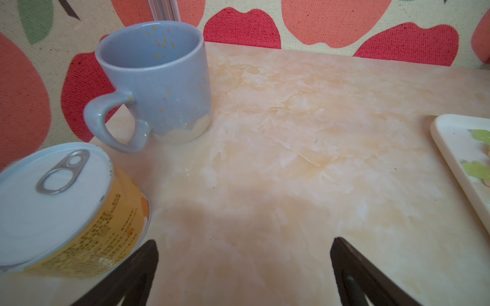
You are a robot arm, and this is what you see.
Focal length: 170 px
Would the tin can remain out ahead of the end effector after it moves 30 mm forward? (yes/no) no
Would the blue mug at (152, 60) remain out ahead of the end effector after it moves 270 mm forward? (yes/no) no
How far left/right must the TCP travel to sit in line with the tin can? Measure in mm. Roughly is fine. 98 mm to the left
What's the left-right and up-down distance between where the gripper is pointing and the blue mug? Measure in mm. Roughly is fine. 101 mm to the left, 86 mm up
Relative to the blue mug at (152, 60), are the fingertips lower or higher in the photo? lower
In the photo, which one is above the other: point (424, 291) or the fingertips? the fingertips
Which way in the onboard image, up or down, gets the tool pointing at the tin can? up
